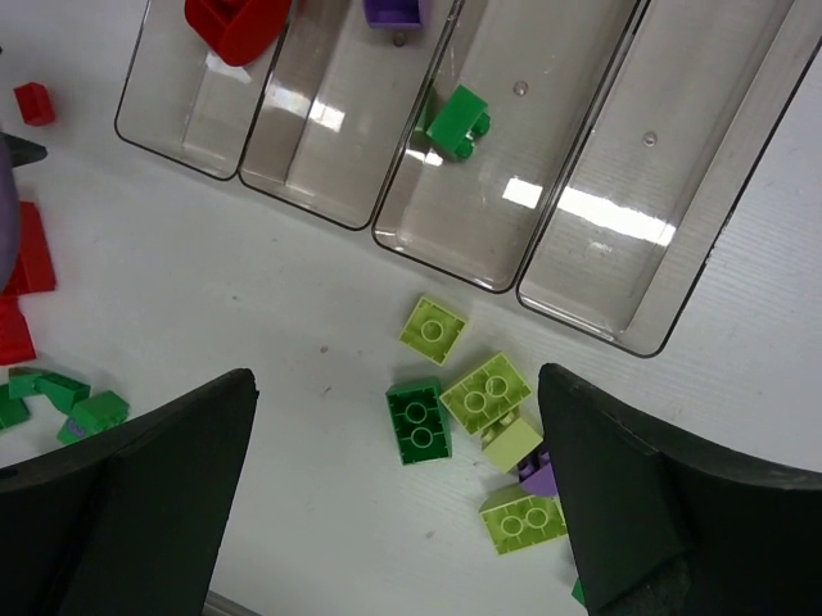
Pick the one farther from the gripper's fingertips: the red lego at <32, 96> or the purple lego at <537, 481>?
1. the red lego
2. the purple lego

1. the red lego

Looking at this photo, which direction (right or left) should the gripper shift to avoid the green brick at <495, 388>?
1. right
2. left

2. left

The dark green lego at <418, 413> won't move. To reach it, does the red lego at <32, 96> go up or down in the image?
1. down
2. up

1. down

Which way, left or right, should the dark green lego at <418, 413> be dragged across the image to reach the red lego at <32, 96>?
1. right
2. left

2. left

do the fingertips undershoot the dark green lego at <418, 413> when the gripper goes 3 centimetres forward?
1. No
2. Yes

2. Yes

